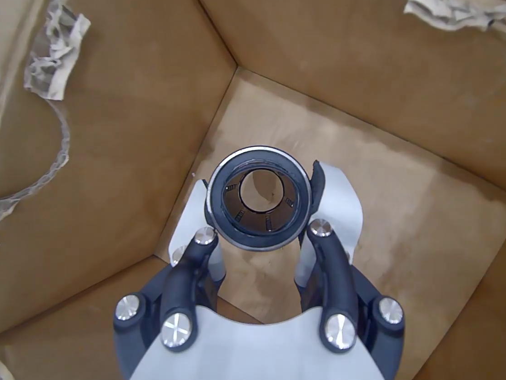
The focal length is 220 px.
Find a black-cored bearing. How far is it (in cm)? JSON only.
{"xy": [248, 229], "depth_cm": 10.3}
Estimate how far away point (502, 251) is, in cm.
17.4
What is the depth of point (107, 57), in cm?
9.6
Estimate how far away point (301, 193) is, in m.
0.101
